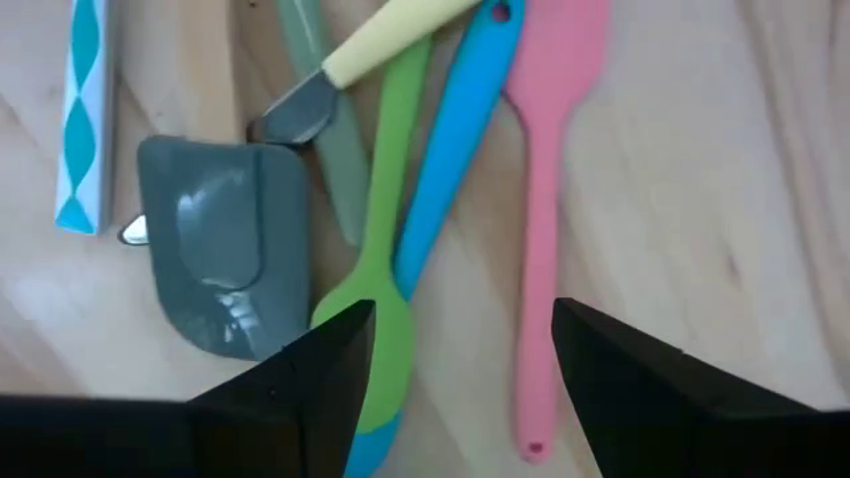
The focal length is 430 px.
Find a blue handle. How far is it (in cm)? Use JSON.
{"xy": [488, 47], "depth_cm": 13.8}
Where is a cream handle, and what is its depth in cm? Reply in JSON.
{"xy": [210, 105], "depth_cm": 15.7}
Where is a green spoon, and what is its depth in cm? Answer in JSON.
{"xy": [369, 283], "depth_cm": 15.6}
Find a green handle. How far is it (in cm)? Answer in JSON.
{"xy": [338, 141], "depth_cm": 15.1}
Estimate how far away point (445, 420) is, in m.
0.19
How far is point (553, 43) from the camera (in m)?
0.15
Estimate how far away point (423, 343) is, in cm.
17.8
